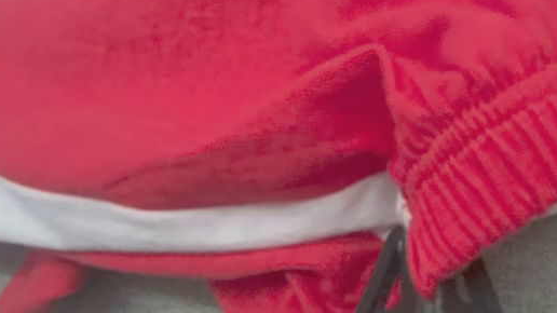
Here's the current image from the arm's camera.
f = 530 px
(1) How far from the camera would you say point (304, 53) is? Use centimeters.
Solution: 10.3 cm
(2) From this vantage point, how far off is point (51, 304)? Use centimeters.
Solution: 17.1 cm
(3) For this image, determine the depth of point (215, 82). Use centimeters.
Solution: 11.3 cm
(4) Identify the one closer to the camera: point (479, 305) or point (301, 90).
Solution: Point (479, 305)
(5) what is distance of point (546, 303) to the camera
Use centimeters.
Solution: 9.5 cm
